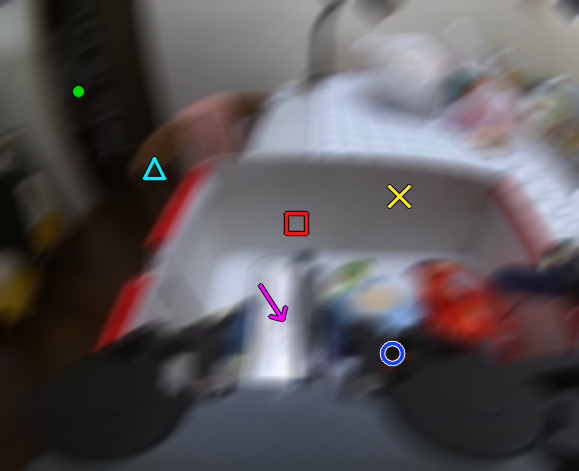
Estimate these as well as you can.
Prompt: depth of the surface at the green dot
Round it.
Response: about 204 centimeters

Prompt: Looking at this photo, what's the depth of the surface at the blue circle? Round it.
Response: about 9 centimeters

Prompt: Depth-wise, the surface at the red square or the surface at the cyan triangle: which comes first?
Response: the surface at the red square

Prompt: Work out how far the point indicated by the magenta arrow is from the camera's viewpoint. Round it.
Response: about 12 centimeters

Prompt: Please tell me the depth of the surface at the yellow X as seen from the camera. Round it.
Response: about 22 centimeters

